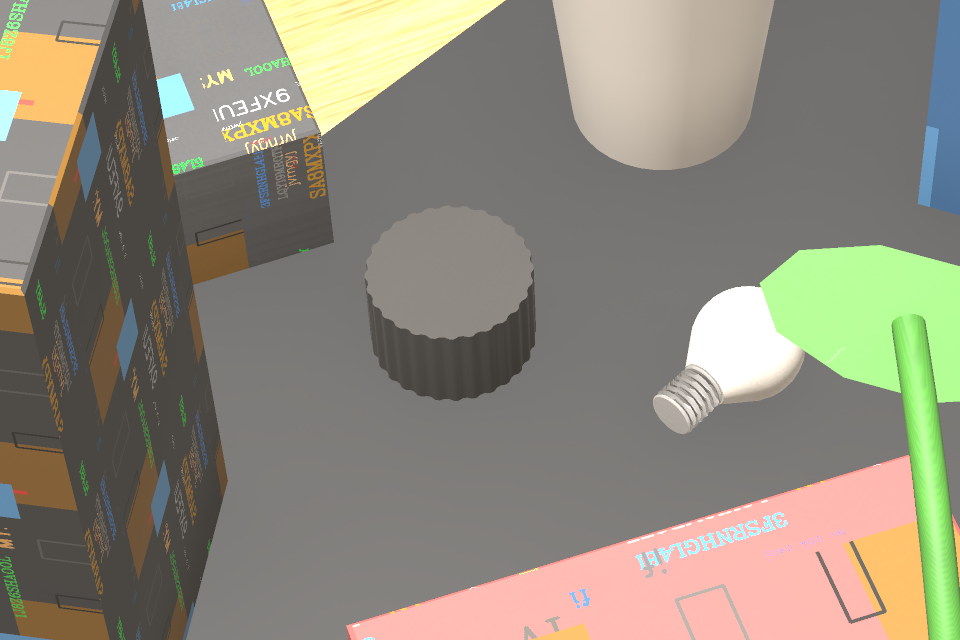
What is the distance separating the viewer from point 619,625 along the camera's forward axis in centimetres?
51.6

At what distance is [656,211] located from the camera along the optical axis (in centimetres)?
80.5

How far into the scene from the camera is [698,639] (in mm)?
514

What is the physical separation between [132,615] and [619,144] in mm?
200

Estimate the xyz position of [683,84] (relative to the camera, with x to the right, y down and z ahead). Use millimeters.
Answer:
(49, -57, 782)

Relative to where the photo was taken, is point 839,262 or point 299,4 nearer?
point 839,262

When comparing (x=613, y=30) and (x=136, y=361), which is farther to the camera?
(x=613, y=30)

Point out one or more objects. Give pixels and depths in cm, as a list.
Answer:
- bulb (729,360): 75.0 cm

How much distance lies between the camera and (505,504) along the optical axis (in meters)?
0.75

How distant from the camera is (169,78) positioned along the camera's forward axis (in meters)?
0.78

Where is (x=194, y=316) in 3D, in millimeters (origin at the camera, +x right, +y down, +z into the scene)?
(-62, -1, 705)

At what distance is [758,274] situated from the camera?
31.19 inches

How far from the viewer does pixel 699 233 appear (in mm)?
801

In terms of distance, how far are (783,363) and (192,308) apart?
5.64 inches

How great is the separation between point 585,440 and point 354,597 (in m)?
0.07

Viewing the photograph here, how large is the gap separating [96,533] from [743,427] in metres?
0.19

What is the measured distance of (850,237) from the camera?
2.618ft
